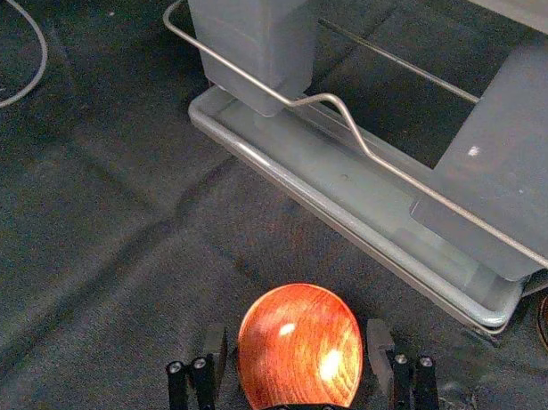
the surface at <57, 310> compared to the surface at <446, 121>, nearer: the surface at <57, 310>
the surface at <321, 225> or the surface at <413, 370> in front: the surface at <413, 370>
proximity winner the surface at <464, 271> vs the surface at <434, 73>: the surface at <464, 271>
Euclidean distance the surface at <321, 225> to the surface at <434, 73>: 17.8 cm
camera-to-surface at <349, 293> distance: 20.9 cm
